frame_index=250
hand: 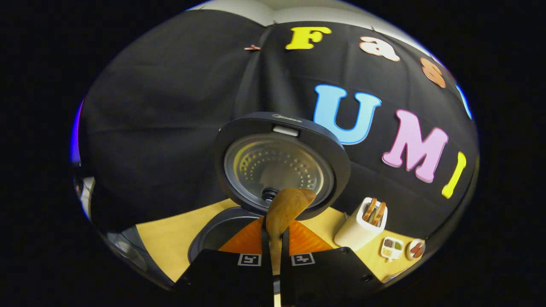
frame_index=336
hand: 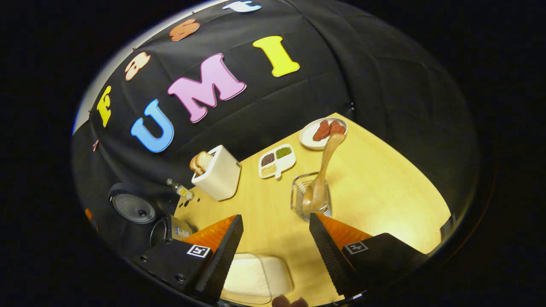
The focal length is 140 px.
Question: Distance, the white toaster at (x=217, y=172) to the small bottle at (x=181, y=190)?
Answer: 37.4 cm

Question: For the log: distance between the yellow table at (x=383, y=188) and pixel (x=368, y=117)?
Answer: 68.4 cm

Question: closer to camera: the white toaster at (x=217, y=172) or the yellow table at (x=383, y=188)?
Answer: The yellow table

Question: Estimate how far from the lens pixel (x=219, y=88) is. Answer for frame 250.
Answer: 65.2 cm

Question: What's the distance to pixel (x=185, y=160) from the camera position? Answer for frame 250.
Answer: 81.0 cm

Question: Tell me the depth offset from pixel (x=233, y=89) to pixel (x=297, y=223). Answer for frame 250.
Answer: -53.6 cm

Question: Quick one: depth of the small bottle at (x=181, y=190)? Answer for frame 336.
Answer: 61.9 cm

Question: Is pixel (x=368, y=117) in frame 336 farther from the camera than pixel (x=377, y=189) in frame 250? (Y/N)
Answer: Y

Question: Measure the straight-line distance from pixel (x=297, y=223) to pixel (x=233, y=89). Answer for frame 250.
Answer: 77.2 cm

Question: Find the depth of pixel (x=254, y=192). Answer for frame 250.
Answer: 27.1 cm

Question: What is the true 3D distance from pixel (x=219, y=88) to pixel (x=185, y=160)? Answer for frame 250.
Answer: 58.8 cm

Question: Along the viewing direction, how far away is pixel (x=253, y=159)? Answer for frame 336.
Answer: 65.5 cm

